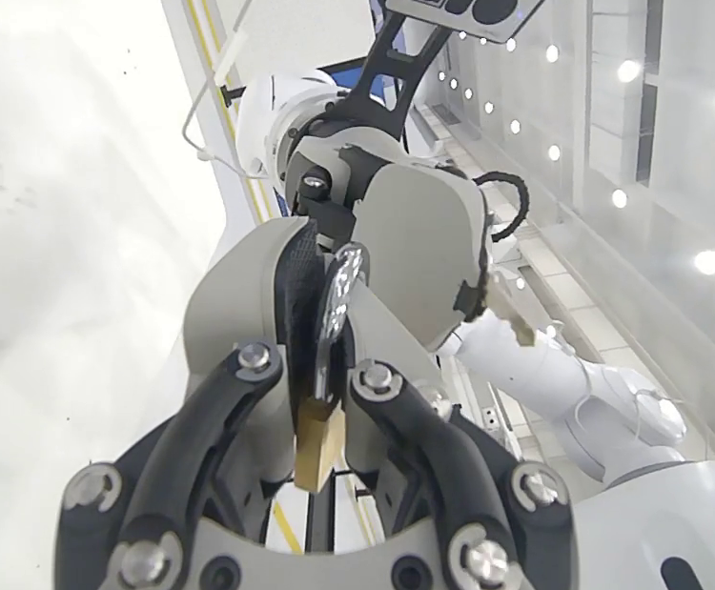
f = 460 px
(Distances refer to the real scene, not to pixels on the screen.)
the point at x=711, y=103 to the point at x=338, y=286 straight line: 5360 mm
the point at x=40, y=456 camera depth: 272 mm
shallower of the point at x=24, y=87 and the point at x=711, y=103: the point at x=24, y=87
